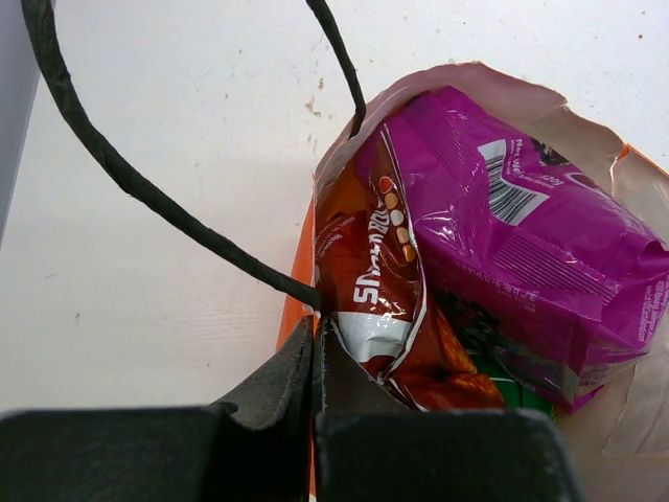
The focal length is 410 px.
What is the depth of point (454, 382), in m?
0.142
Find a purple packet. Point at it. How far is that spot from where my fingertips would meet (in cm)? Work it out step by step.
Where the fingertips would meet: at (318, 321), depth ≈ 14.8 cm
Purple packet: at (518, 234), depth ≈ 15.3 cm
Forward = object depth - fingertip depth = 15.3 - 14.8 = 0.5 cm
Right of the fingertips ≈ 7.5 cm
Down from the fingertips ≈ -3.2 cm
Straight-line distance = √(forward² + right² + down²) = √(0.5² + 7.5² + (-3.2)²) = 8.2 cm
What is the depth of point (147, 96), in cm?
43.3
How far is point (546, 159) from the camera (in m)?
0.175
